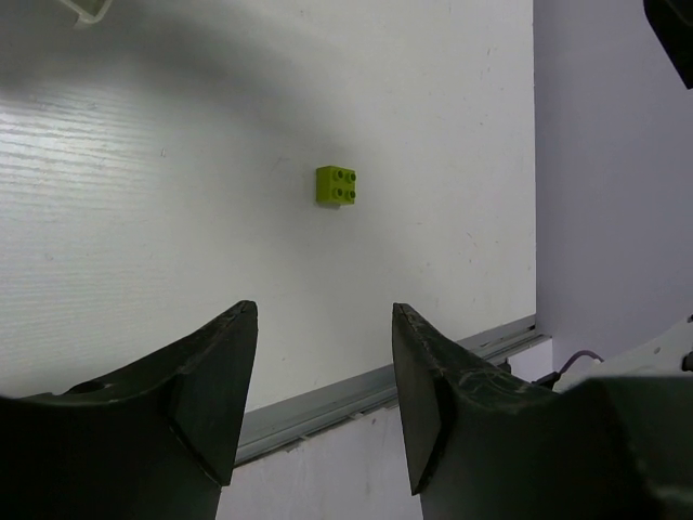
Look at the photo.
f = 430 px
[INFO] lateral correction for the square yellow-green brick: 2 millimeters right
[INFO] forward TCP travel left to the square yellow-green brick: 217 millimeters
